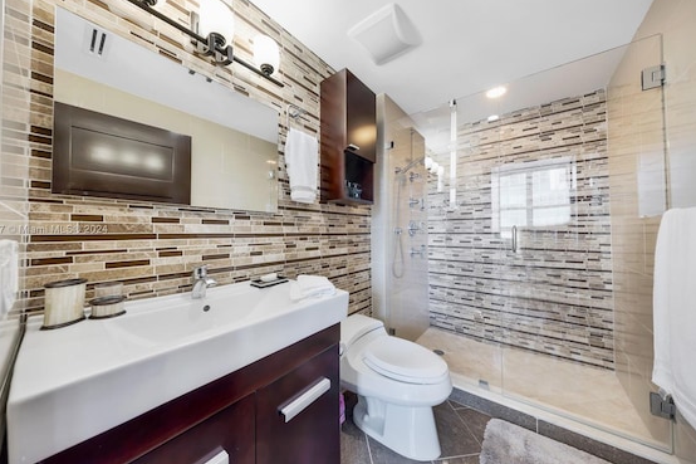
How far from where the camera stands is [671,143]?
45.2 inches

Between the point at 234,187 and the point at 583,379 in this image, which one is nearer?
the point at 234,187

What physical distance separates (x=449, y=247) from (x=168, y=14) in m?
2.55

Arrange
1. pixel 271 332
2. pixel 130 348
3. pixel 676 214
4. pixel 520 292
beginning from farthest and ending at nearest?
pixel 520 292, pixel 676 214, pixel 271 332, pixel 130 348

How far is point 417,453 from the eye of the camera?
129cm

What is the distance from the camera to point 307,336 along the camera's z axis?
849 millimetres

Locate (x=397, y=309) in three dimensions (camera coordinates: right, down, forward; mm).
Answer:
(418, 656, 2181)

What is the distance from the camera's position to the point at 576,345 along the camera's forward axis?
79.9 inches

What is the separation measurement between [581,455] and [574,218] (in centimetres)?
157

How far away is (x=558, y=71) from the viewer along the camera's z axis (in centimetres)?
175

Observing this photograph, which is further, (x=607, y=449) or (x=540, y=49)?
(x=540, y=49)

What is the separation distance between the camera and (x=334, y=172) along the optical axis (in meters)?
1.61

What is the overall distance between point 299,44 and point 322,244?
1.21 m

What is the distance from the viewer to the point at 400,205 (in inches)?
88.4

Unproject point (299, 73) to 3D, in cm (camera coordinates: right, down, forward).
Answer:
(-29, -94, 152)

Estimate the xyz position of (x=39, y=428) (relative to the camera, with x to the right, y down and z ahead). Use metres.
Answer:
(-0.47, 0.30, 0.40)

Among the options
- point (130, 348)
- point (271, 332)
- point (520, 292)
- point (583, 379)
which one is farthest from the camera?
point (520, 292)

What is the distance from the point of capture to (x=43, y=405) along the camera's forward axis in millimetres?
397

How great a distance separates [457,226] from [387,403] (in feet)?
5.74

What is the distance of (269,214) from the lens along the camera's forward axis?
1.32 metres

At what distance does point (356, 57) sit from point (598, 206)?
2.08 meters

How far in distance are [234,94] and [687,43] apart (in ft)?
6.30

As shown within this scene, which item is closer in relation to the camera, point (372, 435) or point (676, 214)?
point (676, 214)
